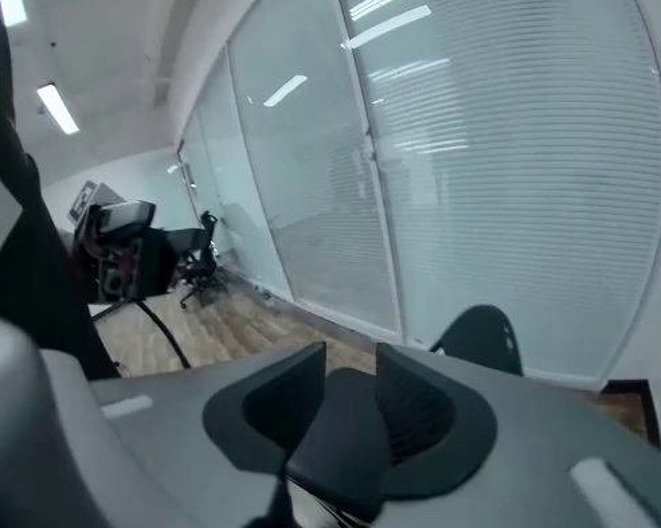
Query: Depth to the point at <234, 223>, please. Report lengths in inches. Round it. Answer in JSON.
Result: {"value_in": 90}
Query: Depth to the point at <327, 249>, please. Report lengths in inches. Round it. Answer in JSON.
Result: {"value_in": 52}
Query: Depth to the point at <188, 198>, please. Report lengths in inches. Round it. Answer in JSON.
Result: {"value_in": 126}
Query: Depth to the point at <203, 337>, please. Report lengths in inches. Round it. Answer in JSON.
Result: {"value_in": 74}
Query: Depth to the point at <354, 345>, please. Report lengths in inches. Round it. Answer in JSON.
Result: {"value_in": 53}
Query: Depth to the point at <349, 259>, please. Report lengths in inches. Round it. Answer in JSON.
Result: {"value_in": 48}
